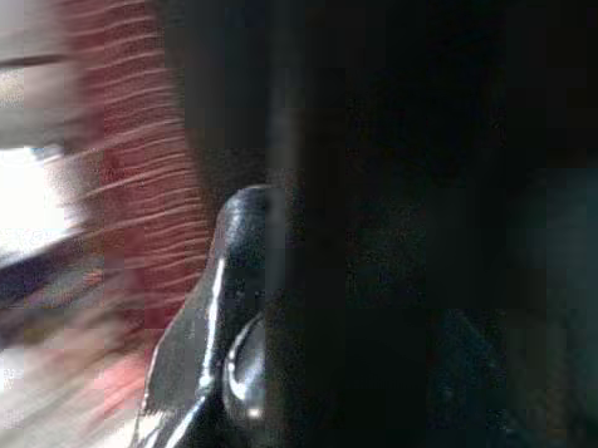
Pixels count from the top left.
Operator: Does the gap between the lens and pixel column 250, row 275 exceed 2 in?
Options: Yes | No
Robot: Yes
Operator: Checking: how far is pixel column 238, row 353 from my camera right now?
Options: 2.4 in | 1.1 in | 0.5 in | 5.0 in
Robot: 2.4 in
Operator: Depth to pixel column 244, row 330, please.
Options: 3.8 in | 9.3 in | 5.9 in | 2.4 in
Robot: 2.4 in
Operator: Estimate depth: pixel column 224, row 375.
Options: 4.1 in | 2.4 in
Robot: 2.4 in
